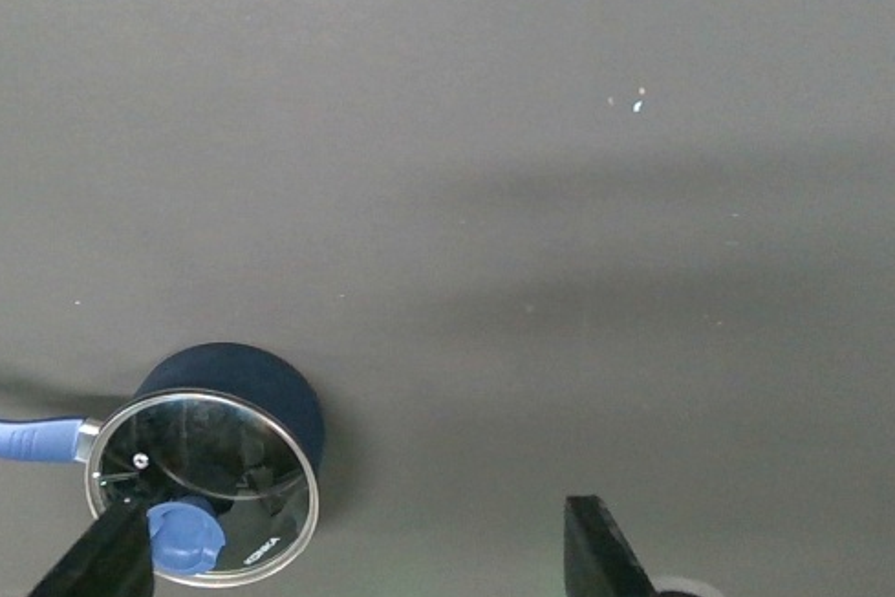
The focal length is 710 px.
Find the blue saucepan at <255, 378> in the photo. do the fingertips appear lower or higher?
Lower.

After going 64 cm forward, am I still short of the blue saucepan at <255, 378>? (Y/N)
N.

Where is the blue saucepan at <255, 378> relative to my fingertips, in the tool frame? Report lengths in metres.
Left: 0.103 m, down: 0.047 m, forward: 0.366 m.

